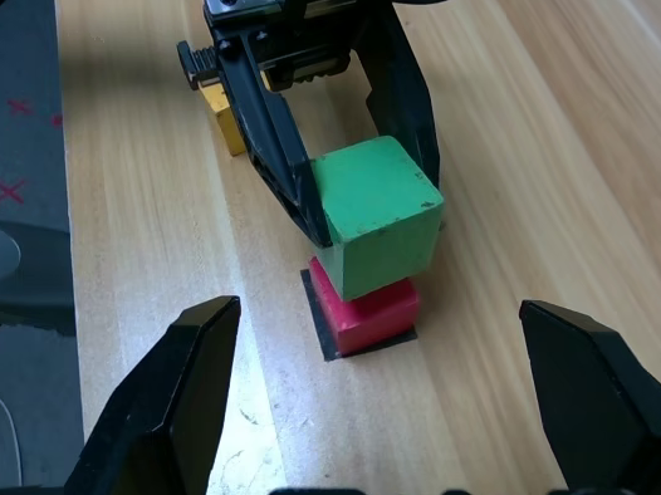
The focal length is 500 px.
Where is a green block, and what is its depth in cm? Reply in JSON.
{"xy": [383, 206], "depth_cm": 17.6}
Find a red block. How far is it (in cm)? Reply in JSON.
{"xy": [380, 315], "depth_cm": 22.8}
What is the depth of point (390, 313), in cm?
22.9
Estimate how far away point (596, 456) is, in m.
0.092
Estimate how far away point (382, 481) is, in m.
0.233
